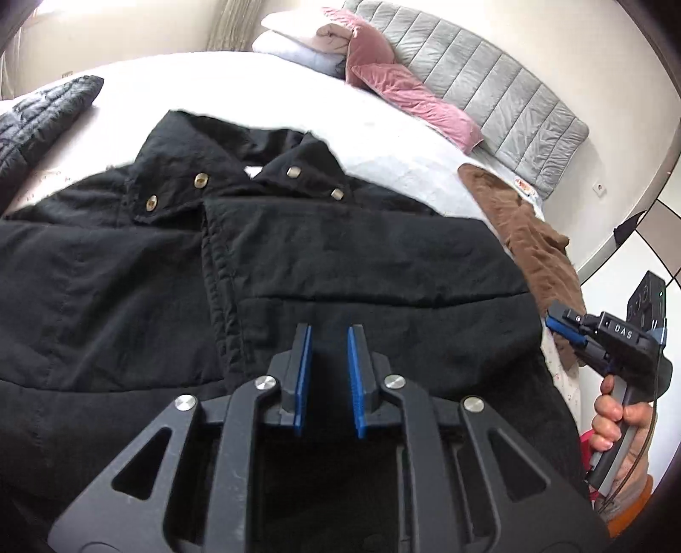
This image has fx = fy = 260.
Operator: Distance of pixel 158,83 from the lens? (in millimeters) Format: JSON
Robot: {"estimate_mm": 426}
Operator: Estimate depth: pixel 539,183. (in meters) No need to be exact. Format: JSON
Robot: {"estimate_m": 1.08}
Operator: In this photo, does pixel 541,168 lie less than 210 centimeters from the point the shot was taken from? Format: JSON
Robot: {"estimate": true}
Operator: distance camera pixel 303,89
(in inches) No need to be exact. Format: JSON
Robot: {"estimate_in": 27}
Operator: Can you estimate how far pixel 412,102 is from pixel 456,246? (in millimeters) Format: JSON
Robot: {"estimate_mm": 1072}
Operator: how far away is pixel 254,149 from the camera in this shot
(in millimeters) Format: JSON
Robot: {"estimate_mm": 290}
